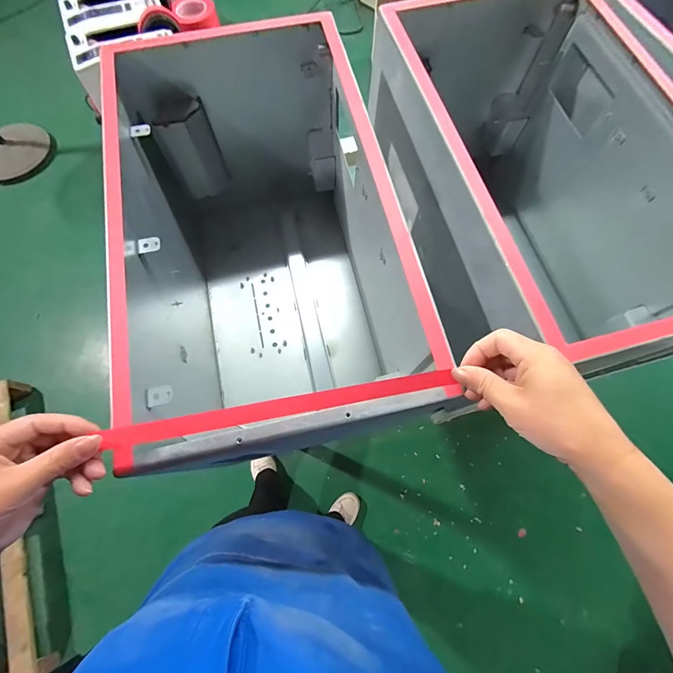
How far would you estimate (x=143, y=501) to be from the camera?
1204 millimetres

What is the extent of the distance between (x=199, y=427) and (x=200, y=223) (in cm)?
57.9

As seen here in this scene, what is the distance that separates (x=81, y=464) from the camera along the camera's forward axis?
244 mm

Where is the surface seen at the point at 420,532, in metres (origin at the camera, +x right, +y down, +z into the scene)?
(0.304, 0.713, 1.161)

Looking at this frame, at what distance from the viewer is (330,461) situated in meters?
1.236

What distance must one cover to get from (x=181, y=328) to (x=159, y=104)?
1.137ft

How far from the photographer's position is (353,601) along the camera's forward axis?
330 millimetres

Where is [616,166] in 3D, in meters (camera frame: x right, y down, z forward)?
(0.413, -0.249, 0.500)

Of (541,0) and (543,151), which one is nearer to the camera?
(541,0)

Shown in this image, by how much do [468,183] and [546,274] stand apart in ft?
1.377

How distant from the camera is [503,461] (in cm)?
122.5

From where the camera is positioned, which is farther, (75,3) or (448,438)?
(448,438)

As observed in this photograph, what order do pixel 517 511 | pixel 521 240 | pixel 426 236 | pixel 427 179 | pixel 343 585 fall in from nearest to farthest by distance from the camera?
pixel 343 585
pixel 427 179
pixel 426 236
pixel 521 240
pixel 517 511

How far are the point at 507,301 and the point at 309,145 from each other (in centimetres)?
50.2

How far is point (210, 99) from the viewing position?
0.536 meters

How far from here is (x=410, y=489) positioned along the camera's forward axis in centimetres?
120.8

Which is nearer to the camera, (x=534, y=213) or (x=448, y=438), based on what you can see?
(x=534, y=213)

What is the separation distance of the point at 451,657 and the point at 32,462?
1365 mm

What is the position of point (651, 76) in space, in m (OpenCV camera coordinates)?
(0.403, -0.330, 0.438)

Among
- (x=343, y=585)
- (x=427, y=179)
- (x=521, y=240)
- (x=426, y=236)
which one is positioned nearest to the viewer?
(x=343, y=585)

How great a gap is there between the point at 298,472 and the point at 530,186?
1.103 metres

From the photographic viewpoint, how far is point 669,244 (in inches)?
17.84

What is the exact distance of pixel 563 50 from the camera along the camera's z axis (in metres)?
0.539
